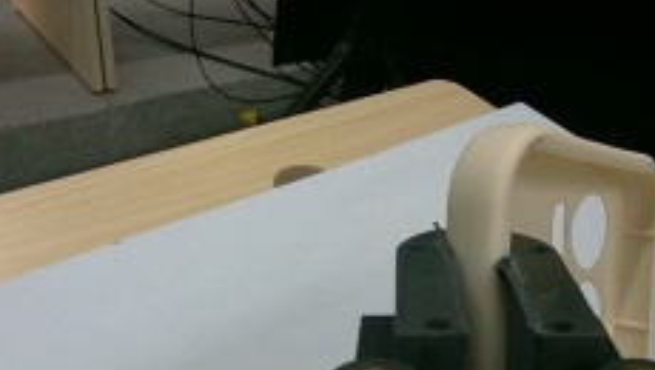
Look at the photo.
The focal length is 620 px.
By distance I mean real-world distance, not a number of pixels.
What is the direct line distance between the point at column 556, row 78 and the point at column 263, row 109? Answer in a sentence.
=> The point at column 263, row 109 lies at a distance from the point at column 556, row 78 of about 89.5 cm.
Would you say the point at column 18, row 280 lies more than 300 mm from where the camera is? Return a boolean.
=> True
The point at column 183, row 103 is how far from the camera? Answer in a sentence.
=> The z-distance from the camera to the point at column 183, row 103 is 181.3 cm.
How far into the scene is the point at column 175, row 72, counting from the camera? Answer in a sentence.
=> From the viewpoint of this photo, the point at column 175, row 72 is 194.0 cm away.
